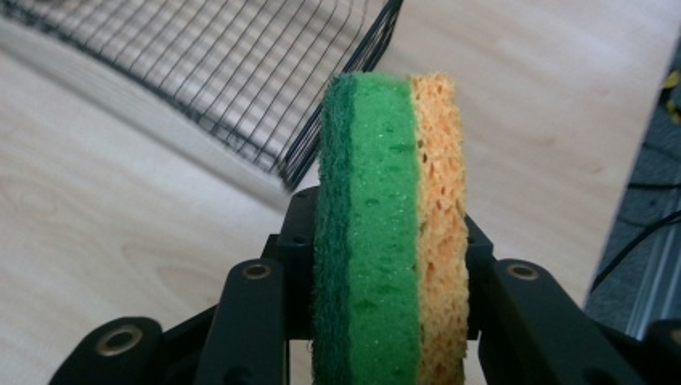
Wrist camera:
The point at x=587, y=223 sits 25.7 cm from the camera.
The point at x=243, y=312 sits 6.0 cm from the camera.
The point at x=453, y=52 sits 27.8 cm from the camera.
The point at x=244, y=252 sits 23.7 cm from the camera.
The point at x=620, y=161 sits 26.9 cm from the camera.
